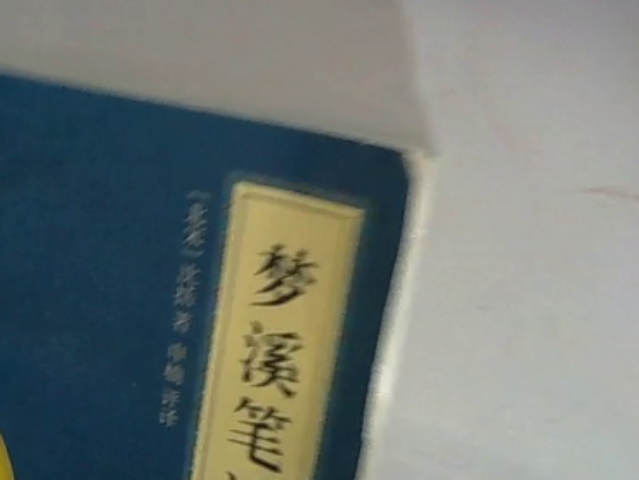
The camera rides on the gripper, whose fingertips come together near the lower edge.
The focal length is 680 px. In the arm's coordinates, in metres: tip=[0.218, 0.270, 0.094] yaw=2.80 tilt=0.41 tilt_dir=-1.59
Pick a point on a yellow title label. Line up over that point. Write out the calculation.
Yellow title label: at (271, 380)
Where the gripper would land: (375, 368)
Gap right in the image: about -0.025 m
Gap up in the image: about -0.006 m
Image right, in the arm's axes = (cos(yaw), sin(yaw)) = (cos(2.80), sin(2.80)) = (-0.942, 0.335)
Image up, in the arm's axes = (-sin(yaw), cos(yaw)) = (-0.335, -0.942)
Move = gap right * image right + gap up * image up = -0.025 * (-0.942, 0.335) + (-0.006) * (-0.335, -0.942) = (0.026, -0.003) m
New position = tip + move = (0.218, 0.270) + (0.026, -0.003) = (0.244, 0.267) m
Length of the move = sqrt(0.026^2 + (-0.003)^2) = 0.026 m
Lined up to begin with (within 0.02 m)? 0.026 >= 0.02, so no
